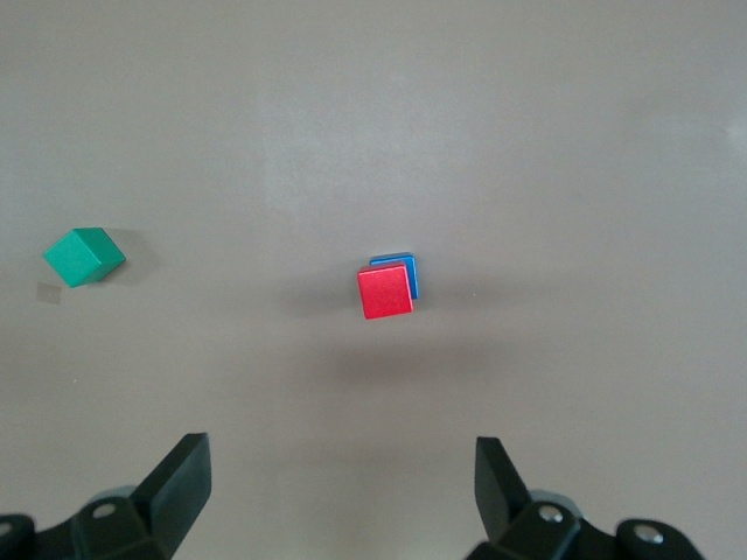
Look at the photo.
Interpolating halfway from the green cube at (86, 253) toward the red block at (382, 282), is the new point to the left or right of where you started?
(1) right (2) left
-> 1
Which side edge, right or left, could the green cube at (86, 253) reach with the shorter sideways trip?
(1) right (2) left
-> 2
